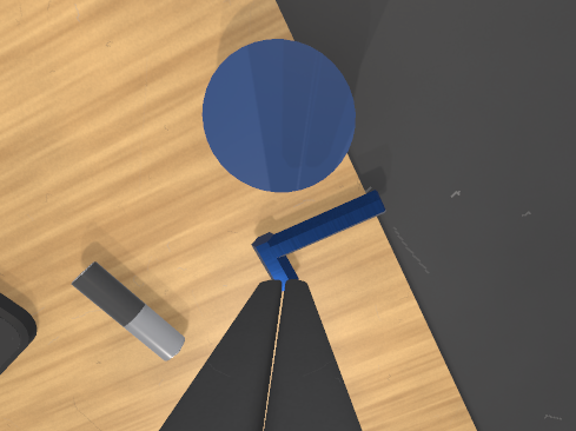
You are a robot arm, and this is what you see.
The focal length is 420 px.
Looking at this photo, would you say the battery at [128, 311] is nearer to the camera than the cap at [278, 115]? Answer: No.
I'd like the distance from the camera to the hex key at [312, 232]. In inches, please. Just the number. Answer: 6
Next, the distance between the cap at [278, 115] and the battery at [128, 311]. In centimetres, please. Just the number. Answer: 9
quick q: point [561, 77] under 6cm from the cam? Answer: No.
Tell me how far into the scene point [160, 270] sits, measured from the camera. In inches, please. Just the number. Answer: 6
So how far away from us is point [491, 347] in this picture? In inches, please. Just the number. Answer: 7
